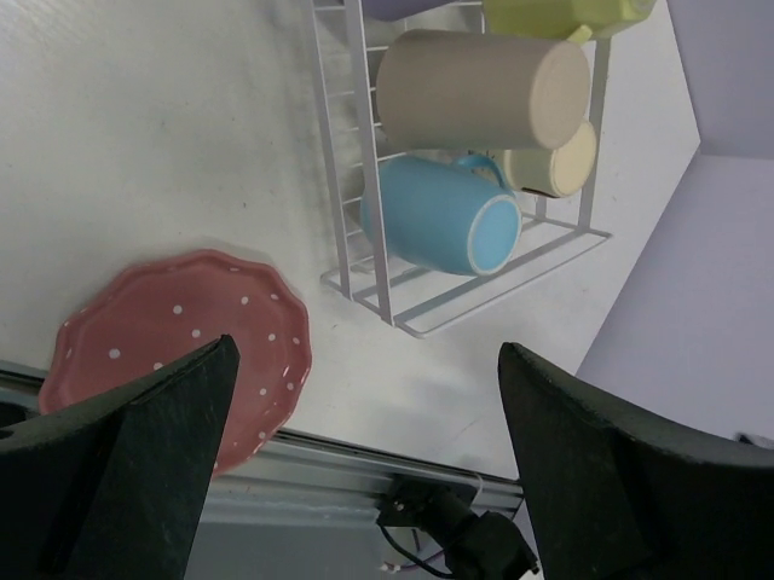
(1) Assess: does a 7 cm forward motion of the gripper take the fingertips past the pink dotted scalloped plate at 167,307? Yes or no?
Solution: no
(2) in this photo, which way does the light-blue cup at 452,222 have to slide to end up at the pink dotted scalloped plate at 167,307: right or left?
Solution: left
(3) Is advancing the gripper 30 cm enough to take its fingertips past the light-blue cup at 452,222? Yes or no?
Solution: yes
